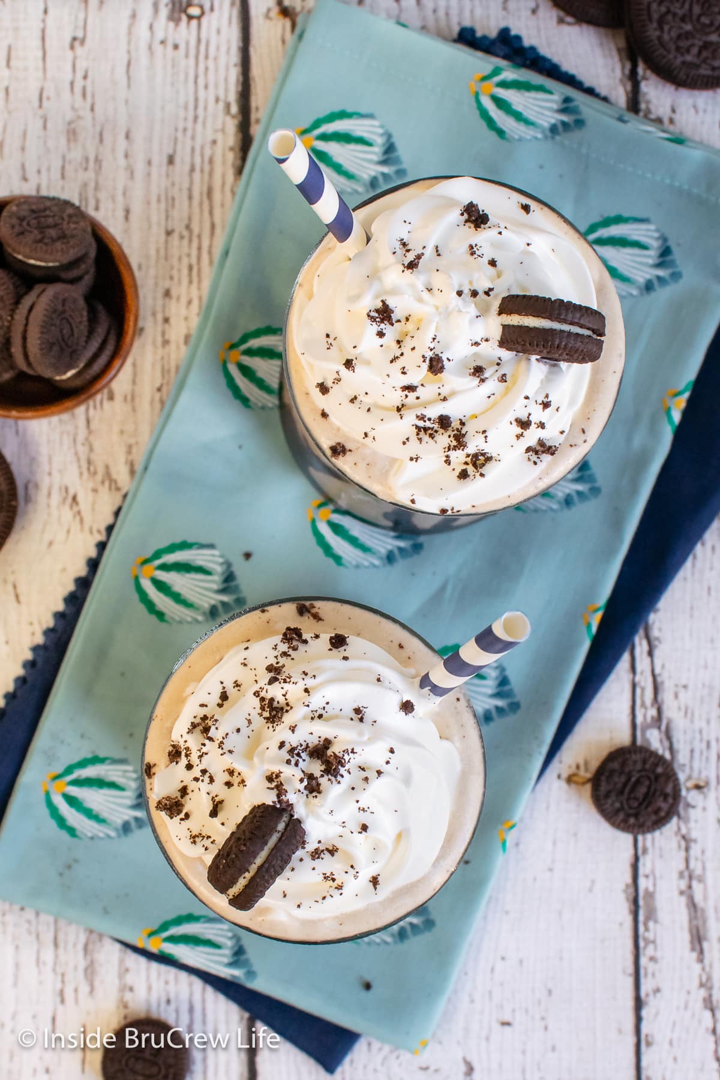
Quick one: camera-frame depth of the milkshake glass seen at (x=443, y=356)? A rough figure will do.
14 inches
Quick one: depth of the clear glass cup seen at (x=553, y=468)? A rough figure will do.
15 inches
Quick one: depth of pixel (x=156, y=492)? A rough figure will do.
17 inches
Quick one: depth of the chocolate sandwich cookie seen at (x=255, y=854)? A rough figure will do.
13 inches
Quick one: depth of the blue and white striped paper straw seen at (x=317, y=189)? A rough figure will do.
13 inches
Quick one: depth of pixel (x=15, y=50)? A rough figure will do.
18 inches
